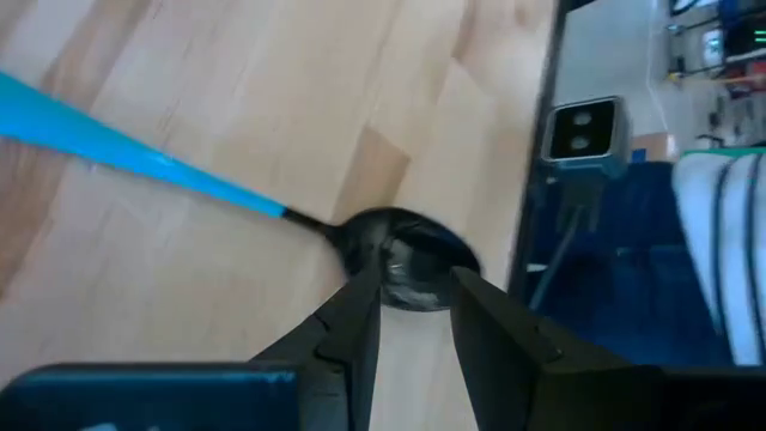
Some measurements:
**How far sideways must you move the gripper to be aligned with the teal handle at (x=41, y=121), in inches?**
3.7in left

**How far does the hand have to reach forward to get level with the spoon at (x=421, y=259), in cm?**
Approx. 4.7cm

